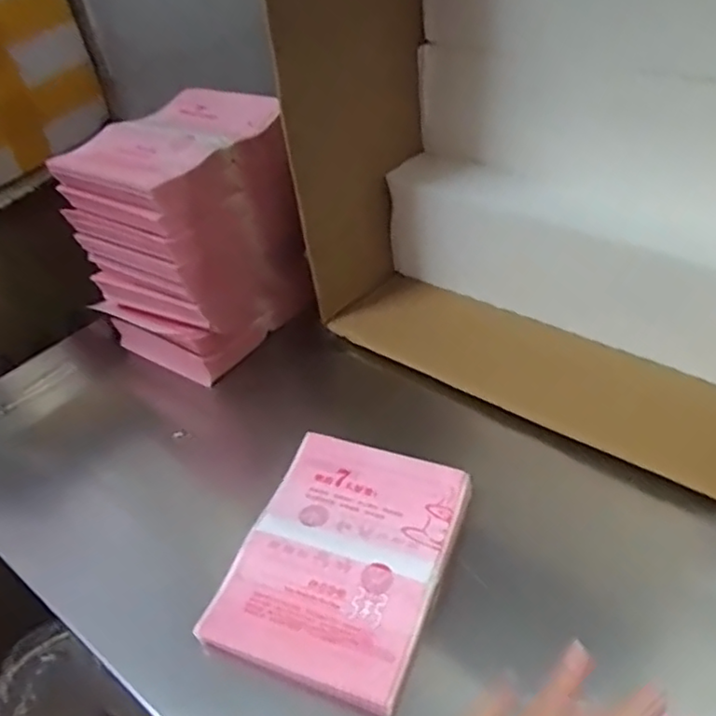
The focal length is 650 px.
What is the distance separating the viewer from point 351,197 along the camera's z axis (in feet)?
1.892

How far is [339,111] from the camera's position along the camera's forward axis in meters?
0.526

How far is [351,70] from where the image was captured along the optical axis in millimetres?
536

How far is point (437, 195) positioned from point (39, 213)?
40.8cm

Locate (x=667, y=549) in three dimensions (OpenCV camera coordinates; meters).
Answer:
(0.223, 0.138, 0.470)

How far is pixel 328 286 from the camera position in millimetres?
606

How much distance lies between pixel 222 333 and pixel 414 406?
17.7cm

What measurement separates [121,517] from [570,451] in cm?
61.2

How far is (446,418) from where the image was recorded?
1.803 ft

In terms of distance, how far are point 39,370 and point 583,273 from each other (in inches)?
19.90

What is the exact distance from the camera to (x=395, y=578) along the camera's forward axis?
400mm

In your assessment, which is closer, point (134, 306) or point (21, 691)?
point (134, 306)

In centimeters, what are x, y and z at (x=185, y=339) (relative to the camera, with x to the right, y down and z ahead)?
(-14.5, -1.5, 54.7)

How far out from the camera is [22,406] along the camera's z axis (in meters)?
0.579

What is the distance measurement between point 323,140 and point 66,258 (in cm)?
34.3

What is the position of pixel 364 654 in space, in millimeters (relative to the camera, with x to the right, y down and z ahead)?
(3, 170, 373)

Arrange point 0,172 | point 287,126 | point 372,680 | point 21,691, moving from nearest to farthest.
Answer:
point 372,680
point 287,126
point 0,172
point 21,691

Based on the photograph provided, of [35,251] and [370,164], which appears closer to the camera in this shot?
[370,164]

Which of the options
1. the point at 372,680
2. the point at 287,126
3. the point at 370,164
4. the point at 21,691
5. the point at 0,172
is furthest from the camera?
the point at 21,691

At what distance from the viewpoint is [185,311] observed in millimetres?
546

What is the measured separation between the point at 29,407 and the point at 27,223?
225 millimetres

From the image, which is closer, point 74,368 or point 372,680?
point 372,680

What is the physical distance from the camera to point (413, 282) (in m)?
0.650
